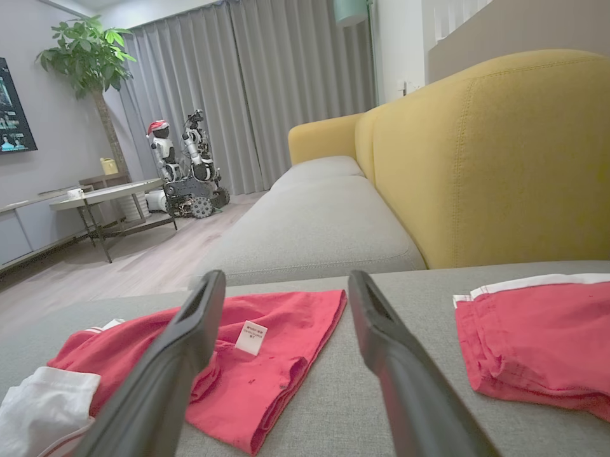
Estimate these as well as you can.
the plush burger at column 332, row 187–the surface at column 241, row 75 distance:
no plush burger in view
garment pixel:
column 257, row 355
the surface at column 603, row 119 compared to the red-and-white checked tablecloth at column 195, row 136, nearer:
not in this picture
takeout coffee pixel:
no takeout coffee visible
